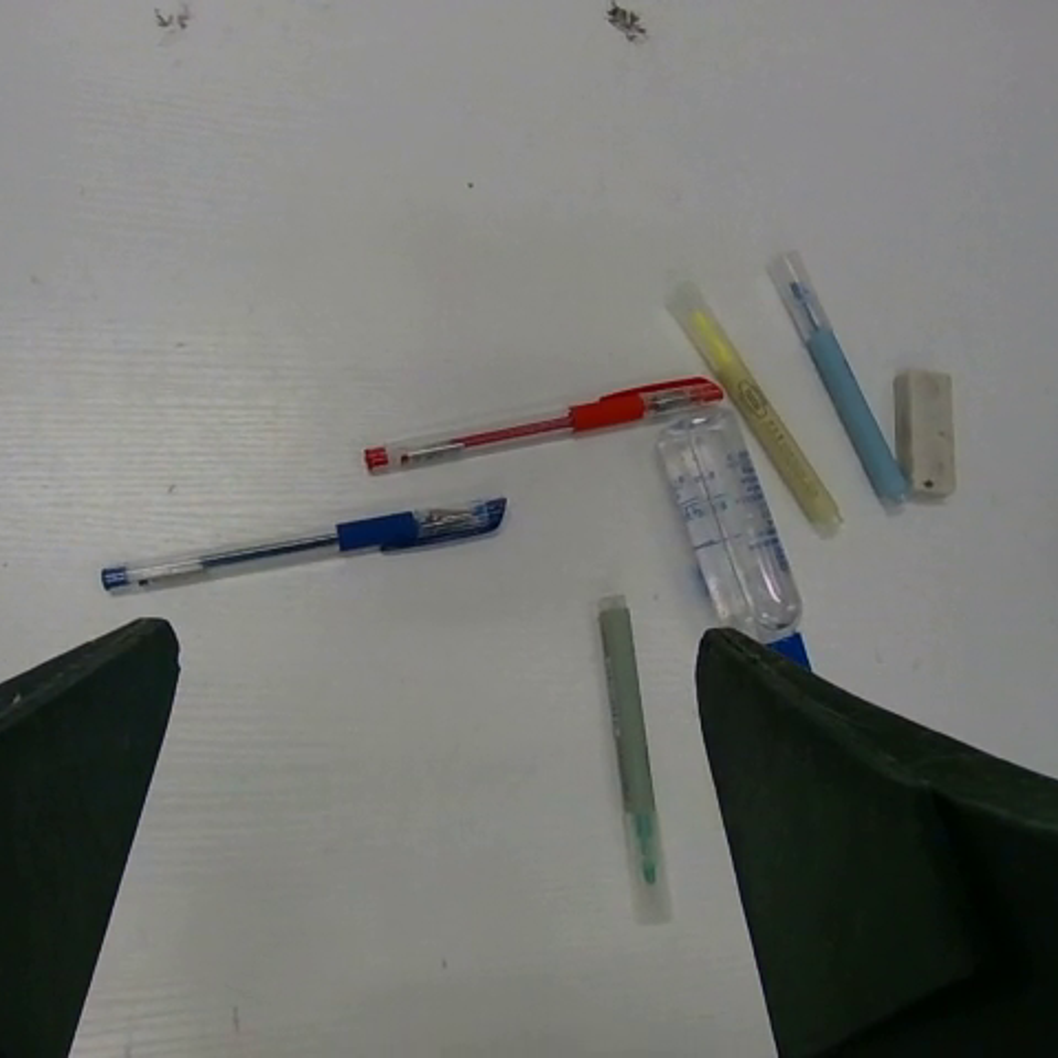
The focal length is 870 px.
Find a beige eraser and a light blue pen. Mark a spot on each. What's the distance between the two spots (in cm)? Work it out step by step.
Beige eraser: at (924, 441), depth: about 36.3 cm
Light blue pen: at (787, 270), depth: about 37.8 cm
Offset in the image plane: about 9.4 cm
Depth offset = 37.8 - 36.3 = 1.5 cm
Distance = sqrt(offset in the image plane^2 + depth offset^2) = sqrt(9.4^2 + 1.5^2) = 9.5 cm
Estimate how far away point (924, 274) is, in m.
0.39
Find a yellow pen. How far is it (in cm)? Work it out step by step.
Location: (688, 309)
Edges: (677, 290), (834, 527)
Apparent size = sqrt((834 - 677)^2 + (527 - 290)^2) = 284 px
Actual size: about 11.8 cm
Distance = focal length * actual size / apparent size = 870 * 11.8 / 284 = 36.1 cm
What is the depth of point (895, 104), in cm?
40.6
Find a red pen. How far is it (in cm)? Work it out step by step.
Location: (684, 395)
Edges: (367, 462), (716, 387)
Apparent size = sqrt((716 - 367)^2 + (462 - 387)^2) = 357 px
Actual size: about 14.7 cm
Distance = focal length * actual size / apparent size = 870 * 14.7 / 357 = 35.8 cm
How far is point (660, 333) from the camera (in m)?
0.36
